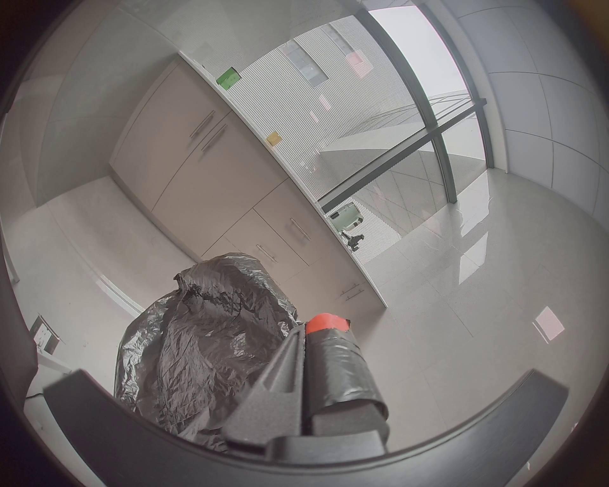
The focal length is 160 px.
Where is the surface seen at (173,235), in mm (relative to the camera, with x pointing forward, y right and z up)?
(765, -723, 43)

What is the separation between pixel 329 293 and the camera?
1067 mm

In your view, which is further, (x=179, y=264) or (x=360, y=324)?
(x=360, y=324)

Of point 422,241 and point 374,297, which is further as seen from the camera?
point 422,241

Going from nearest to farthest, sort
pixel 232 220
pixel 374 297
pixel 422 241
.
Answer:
pixel 232 220 → pixel 374 297 → pixel 422 241

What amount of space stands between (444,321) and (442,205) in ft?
4.182

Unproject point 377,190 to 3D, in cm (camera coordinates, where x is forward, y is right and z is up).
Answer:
(133.2, 65.1, 47.1)

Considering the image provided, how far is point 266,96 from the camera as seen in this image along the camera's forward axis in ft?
2.838

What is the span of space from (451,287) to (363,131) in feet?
4.495

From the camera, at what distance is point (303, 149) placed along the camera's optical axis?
1094 millimetres

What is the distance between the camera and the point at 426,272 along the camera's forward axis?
118.4 cm

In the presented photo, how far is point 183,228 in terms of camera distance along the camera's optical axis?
74.1 centimetres

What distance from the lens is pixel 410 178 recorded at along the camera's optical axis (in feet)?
4.241

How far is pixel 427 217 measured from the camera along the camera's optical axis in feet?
4.963

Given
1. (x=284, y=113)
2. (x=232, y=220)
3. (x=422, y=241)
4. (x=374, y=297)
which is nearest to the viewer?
(x=232, y=220)

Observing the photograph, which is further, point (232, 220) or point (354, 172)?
point (354, 172)

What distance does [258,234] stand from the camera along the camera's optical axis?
805mm

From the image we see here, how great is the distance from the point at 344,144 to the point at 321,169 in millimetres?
264

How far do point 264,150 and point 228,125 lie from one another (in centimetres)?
18.7

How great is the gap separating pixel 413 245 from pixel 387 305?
67.3cm

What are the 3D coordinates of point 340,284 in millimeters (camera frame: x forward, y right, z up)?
(1036, 240, -267)

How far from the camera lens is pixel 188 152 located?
567mm

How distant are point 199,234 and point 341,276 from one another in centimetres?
86.0
